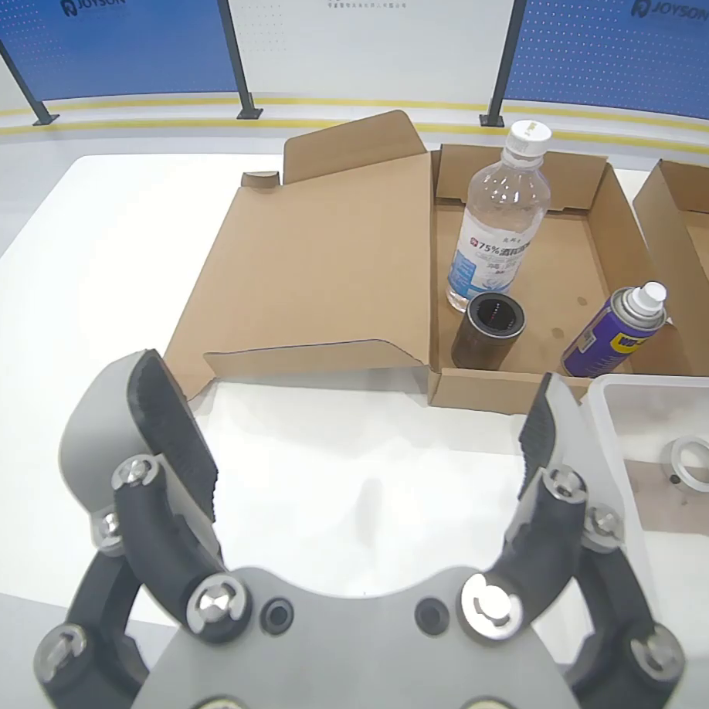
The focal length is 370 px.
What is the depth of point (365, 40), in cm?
191.4
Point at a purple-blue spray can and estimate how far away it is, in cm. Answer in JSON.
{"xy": [609, 334], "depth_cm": 29.8}
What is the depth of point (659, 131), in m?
1.991
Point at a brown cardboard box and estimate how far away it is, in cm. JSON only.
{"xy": [323, 257], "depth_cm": 40.2}
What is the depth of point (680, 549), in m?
0.279
